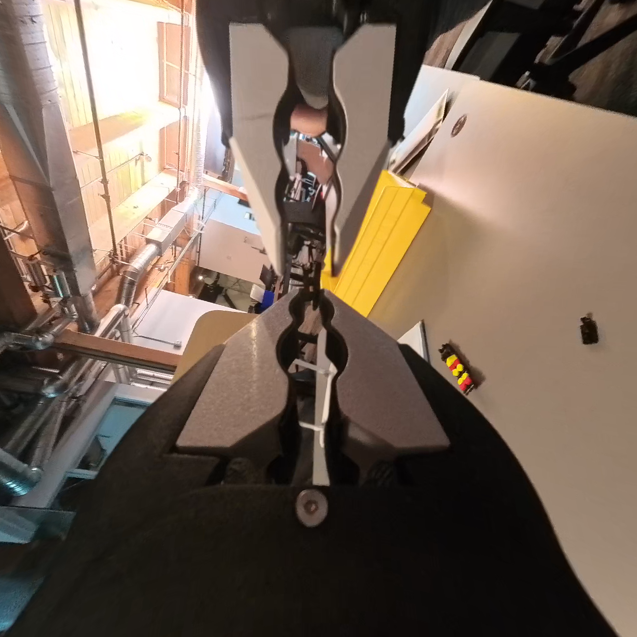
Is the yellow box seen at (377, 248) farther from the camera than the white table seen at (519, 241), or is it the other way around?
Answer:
the yellow box
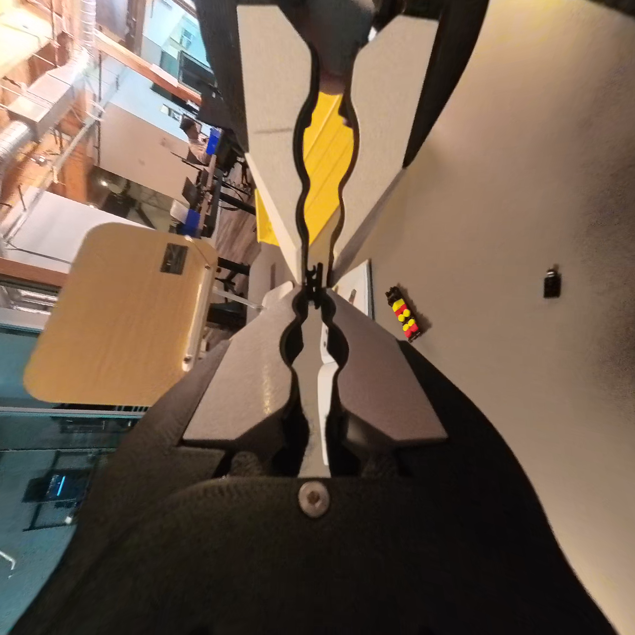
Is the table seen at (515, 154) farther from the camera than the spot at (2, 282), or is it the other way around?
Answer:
the spot at (2, 282)
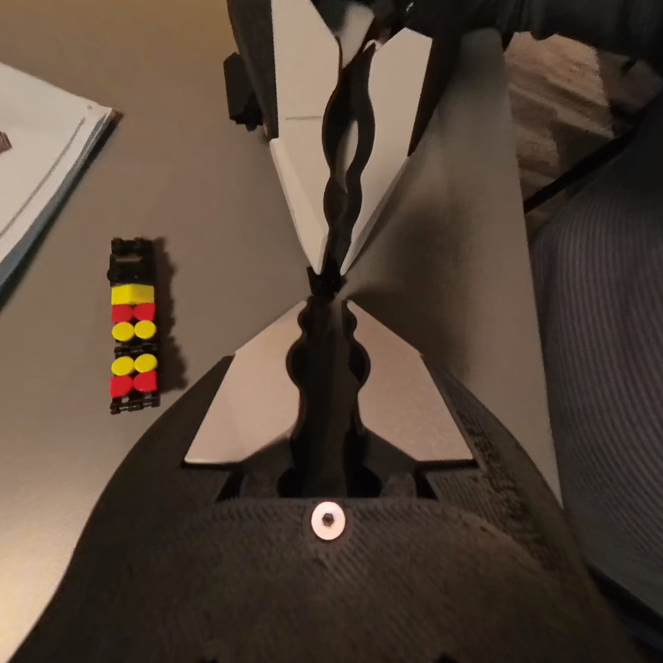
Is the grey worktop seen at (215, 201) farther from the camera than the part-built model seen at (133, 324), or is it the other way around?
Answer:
the grey worktop
